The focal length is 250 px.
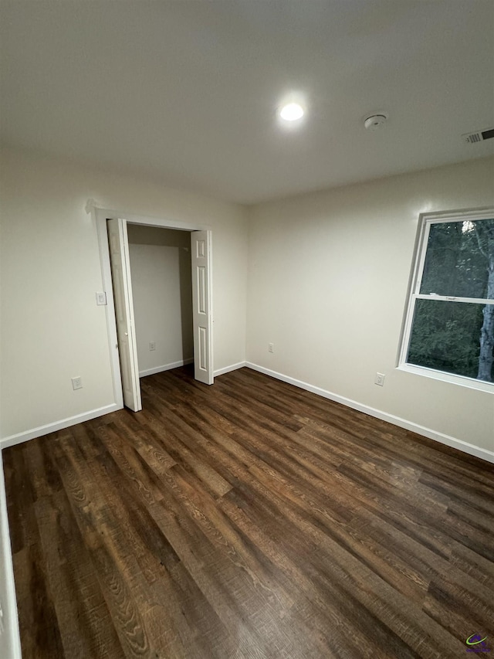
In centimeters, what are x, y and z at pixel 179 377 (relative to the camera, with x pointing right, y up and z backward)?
(-100, -71, -379)

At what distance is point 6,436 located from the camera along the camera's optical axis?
2.23 meters

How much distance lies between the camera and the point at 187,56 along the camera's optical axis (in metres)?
1.07

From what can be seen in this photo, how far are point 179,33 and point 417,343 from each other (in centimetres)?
283

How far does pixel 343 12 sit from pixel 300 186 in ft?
6.45

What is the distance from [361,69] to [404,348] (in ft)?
7.41

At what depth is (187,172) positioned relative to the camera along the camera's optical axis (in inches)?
95.0

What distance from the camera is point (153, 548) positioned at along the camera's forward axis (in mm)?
1467

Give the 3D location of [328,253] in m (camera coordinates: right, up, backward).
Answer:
(0.94, 0.88, -2.96)

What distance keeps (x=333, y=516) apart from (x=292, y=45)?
247cm

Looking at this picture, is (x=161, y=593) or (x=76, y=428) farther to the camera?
(x=76, y=428)

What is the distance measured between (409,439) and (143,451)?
248 centimetres

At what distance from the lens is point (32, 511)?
1.67m

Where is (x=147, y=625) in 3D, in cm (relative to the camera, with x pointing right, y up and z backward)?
(-45, -133, -115)

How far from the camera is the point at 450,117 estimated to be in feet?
4.72

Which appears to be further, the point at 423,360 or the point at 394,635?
the point at 423,360

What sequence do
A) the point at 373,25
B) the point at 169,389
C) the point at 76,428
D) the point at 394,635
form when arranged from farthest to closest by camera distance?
the point at 169,389
the point at 76,428
the point at 394,635
the point at 373,25

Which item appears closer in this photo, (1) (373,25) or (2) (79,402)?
(1) (373,25)

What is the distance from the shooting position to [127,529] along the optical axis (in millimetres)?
1574

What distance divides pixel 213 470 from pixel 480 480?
82.8 inches

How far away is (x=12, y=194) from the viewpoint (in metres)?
2.01

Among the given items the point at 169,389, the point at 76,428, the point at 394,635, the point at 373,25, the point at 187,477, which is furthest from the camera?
the point at 169,389

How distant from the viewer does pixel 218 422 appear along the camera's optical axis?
8.81 feet
